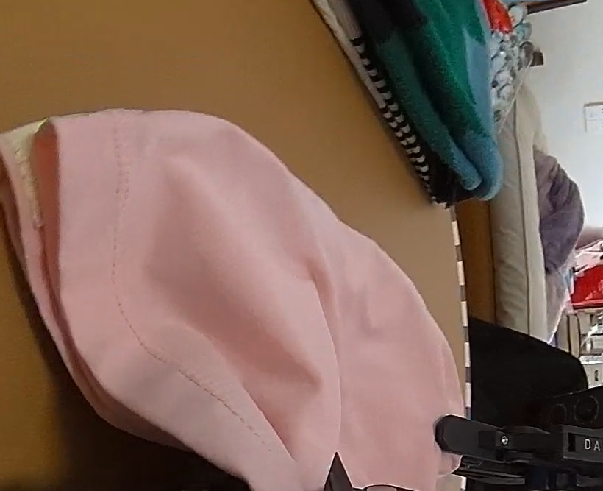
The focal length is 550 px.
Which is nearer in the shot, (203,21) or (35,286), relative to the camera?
(35,286)

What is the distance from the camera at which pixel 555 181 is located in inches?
68.68

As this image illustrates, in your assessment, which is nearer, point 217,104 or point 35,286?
point 35,286

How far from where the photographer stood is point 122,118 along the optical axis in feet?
0.420

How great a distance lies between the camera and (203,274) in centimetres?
12.9

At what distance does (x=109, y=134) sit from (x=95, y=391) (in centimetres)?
5.9

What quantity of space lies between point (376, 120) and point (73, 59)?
25.5 centimetres

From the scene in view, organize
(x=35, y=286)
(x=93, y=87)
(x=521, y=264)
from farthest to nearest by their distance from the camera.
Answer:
(x=521, y=264)
(x=93, y=87)
(x=35, y=286)

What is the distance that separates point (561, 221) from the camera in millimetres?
1743

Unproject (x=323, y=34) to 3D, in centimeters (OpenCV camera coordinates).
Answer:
(1.3, -12.6, 31.2)

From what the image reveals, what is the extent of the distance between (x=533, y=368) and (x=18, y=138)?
47.73 inches

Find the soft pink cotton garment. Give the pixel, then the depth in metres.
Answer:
[209,294], 0.129 metres

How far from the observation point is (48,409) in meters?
0.113

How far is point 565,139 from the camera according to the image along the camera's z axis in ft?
6.422

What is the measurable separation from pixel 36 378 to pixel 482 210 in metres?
1.427

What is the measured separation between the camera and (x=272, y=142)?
0.759ft

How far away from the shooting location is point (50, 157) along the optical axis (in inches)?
4.45

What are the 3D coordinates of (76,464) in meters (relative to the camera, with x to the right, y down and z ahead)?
(-0.054, 0.051, 0.116)
